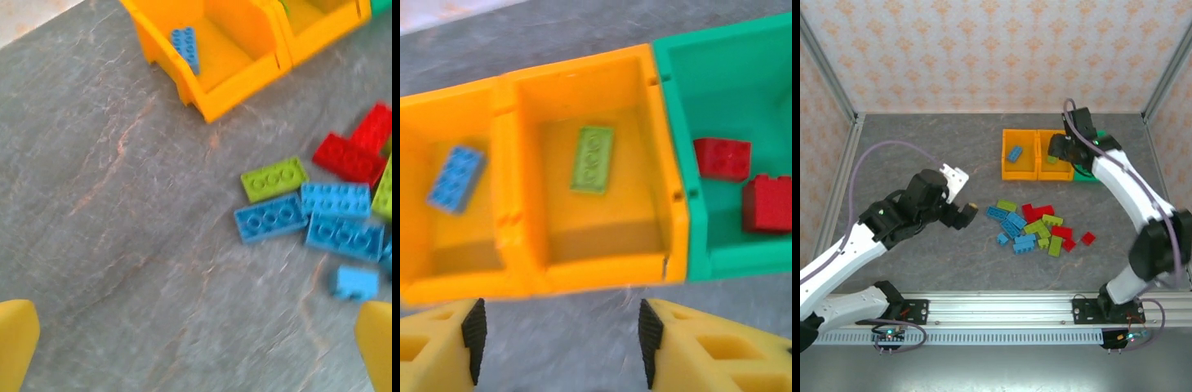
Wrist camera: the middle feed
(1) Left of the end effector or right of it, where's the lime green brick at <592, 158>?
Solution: right
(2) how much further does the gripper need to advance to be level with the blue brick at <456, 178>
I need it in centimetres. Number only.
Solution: 21.9
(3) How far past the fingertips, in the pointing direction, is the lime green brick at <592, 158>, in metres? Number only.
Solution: 0.216
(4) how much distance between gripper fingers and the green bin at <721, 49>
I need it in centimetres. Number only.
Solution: 24.3
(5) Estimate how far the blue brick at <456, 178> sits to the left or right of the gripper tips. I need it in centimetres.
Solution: left 10.3
